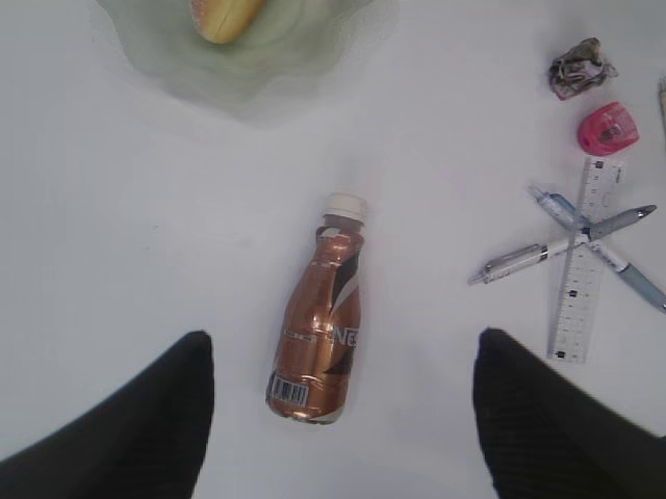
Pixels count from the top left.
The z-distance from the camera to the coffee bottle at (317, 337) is 14 inches.
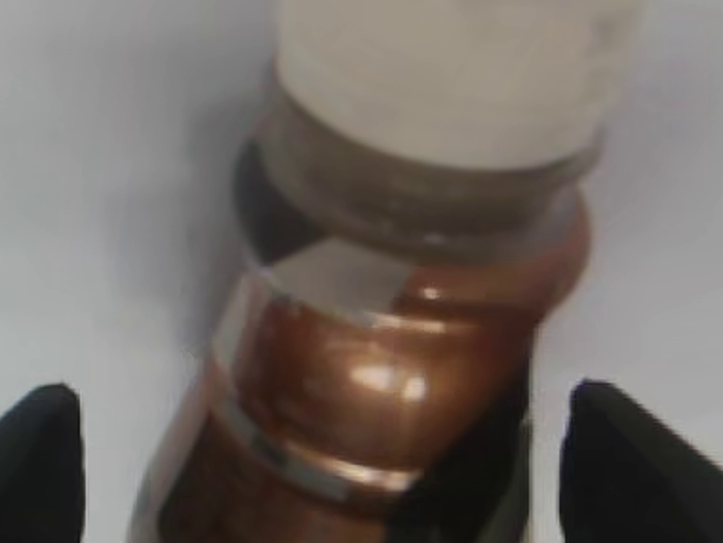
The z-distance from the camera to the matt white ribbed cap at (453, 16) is 3 inches.
